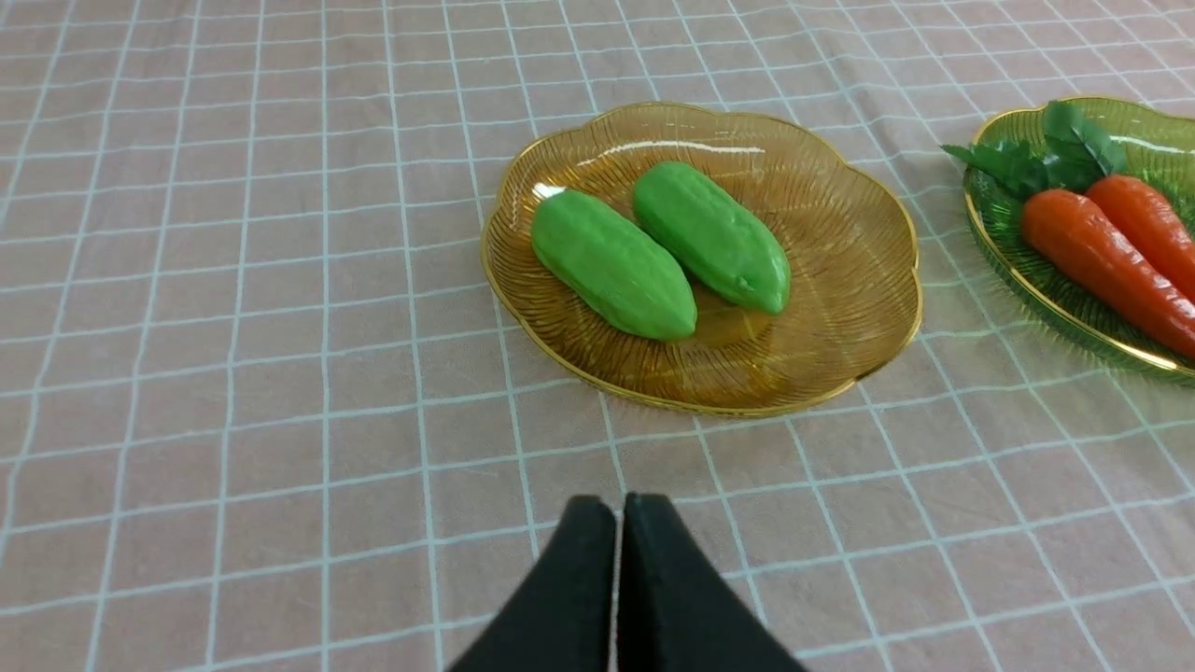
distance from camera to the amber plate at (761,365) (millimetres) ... 466
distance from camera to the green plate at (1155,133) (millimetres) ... 581
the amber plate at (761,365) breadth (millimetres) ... 246
